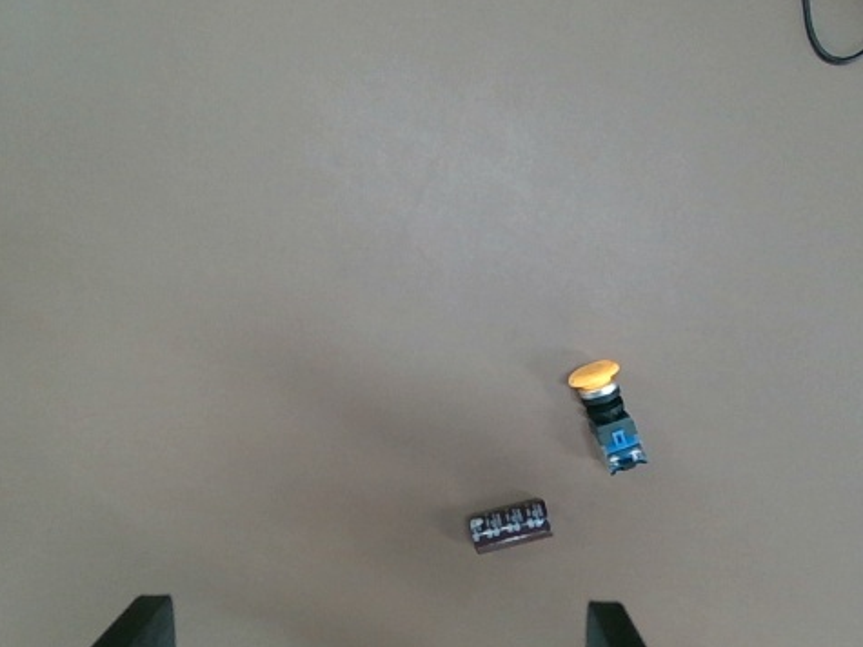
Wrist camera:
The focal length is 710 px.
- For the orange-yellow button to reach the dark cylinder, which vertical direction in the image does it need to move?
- Down.
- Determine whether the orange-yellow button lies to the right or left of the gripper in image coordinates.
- Right.
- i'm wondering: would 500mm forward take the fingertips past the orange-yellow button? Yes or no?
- Yes.
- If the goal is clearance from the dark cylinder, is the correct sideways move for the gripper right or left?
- Left.
